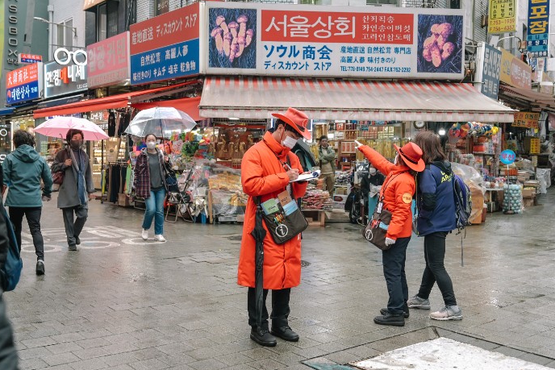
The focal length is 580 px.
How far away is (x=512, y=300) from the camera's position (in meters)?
6.27

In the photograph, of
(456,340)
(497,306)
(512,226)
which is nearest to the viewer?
(456,340)

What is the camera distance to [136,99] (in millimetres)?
14642

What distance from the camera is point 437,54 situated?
1394 cm

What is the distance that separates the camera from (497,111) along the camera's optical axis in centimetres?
1242

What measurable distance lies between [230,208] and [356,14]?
548 cm

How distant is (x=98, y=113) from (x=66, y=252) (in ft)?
38.6

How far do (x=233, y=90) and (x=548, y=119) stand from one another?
1530 cm

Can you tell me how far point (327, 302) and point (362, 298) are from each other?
0.45 meters

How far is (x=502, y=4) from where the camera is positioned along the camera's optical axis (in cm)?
1713

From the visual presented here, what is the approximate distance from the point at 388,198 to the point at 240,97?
7.44m

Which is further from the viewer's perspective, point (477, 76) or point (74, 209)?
point (477, 76)

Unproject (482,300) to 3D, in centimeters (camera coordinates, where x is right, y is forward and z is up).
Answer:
(224, 628, -126)

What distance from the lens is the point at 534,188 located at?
56.6 ft

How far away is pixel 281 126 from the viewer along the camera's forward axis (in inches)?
189

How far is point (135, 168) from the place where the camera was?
31.9ft

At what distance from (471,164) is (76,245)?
9963 mm

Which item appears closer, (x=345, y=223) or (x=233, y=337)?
(x=233, y=337)

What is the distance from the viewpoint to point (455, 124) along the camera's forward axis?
14832 mm

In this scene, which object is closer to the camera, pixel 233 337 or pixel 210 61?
pixel 233 337

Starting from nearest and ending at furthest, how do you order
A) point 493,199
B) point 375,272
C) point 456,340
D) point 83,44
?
1. point 456,340
2. point 375,272
3. point 493,199
4. point 83,44

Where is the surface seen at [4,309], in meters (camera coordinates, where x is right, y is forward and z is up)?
(-0.63, 1.35, -0.29)

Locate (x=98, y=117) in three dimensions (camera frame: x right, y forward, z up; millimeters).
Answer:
(-6055, 19604, 2297)
